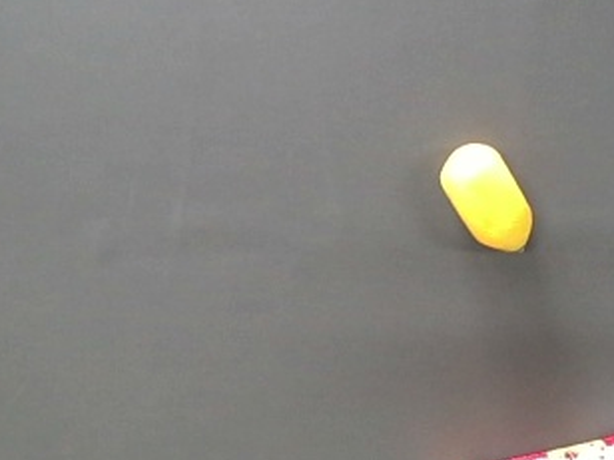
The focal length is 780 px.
Taking depth into account, point (x=220, y=132) and point (x=74, y=245) are 0.143 m apart.
The distance from the camera to point (x=329, y=34) is 0.555 m.
Point (x=220, y=132) is at a depth of 0.578 m.
Looking through the camera, point (x=549, y=431) is about 0.602 m away.
The camera is separated from point (x=389, y=311) by 0.596 m.
The scene depth at point (x=216, y=235) is 0.594 m.
Between point (x=549, y=431) and point (x=389, y=311), the distance is 0.162 m.
